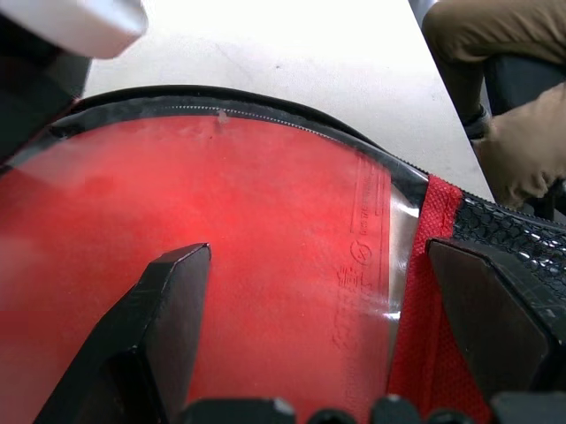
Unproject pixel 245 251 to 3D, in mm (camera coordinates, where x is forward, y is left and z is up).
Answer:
(111, 12, -12)

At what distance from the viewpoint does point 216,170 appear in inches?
4.80

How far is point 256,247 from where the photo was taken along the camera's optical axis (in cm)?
11.2

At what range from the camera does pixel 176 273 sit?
7.8 cm

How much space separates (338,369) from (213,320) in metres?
0.038

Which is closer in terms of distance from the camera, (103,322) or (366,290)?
(103,322)

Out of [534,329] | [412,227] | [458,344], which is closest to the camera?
[534,329]

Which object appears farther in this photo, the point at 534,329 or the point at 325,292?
the point at 325,292

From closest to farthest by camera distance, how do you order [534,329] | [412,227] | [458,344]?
[534,329] < [458,344] < [412,227]

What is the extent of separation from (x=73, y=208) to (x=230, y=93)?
0.069 m

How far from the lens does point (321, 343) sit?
98 millimetres

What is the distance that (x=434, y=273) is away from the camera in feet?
0.332

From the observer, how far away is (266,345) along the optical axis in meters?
0.099

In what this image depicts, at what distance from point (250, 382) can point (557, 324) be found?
7.1 centimetres

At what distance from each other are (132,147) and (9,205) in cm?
4.0

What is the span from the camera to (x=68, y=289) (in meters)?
0.103

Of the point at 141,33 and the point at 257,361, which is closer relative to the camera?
the point at 141,33

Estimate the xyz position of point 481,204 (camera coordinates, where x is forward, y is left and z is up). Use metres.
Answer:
(0.119, -0.069, 0.004)

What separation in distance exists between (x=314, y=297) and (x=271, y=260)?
0.018 meters

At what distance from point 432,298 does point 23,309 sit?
117mm

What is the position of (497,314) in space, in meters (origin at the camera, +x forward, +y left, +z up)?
(0.072, -0.045, -0.021)

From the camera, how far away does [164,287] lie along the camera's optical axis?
0.233 feet

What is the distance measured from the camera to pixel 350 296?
0.346 feet
